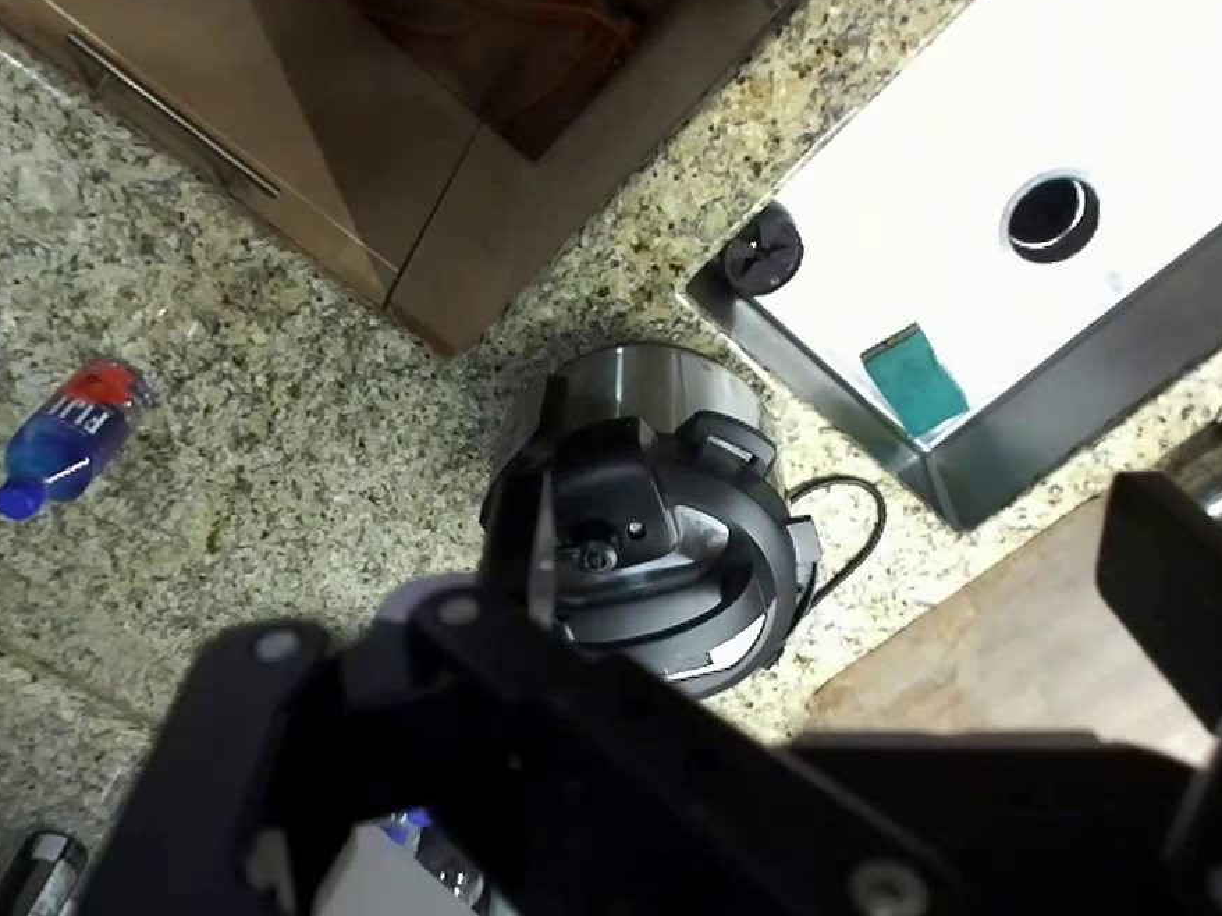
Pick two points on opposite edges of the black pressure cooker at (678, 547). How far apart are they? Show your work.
Physical size ≈ 28.5 cm
Opposite edges: (560, 368), (758, 668)
Size in the image = √((758 − 560)² + (668 − 368)²) = 359 px
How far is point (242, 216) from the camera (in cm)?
84.6
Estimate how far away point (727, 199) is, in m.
0.834
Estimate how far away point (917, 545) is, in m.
1.019
